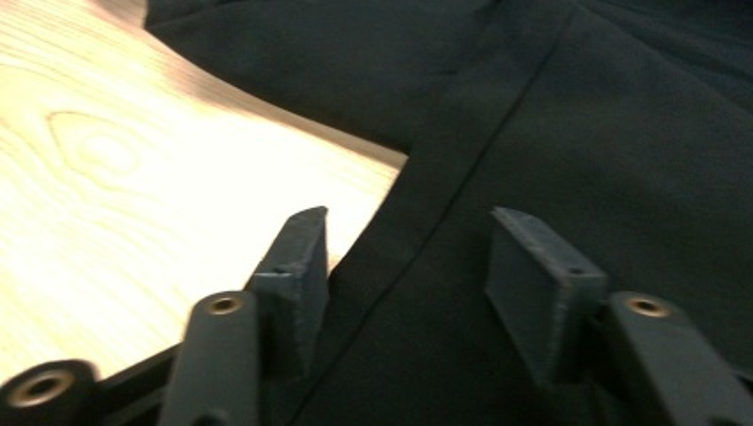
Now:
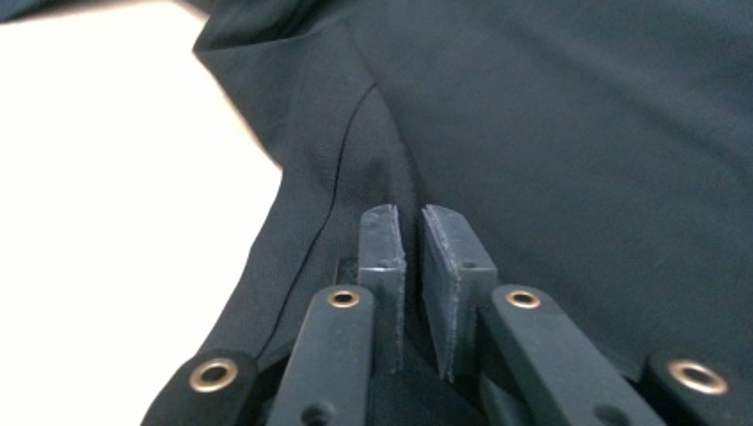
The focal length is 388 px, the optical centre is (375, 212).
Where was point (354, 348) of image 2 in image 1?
on the gripper
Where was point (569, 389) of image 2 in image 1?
on the gripper
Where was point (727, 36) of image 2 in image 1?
out of view
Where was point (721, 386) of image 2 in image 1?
out of view
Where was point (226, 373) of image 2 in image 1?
on the gripper
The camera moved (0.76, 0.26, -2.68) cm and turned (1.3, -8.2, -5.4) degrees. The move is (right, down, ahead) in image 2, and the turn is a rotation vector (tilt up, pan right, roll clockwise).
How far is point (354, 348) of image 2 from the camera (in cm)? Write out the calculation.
In image 1: it moves with the camera, so can't triangulate
Estimated depth ≈ 5.8 cm
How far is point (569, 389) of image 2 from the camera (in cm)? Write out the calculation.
In image 1: it moves with the camera, so can't triangulate
Estimated depth ≈ 5.0 cm
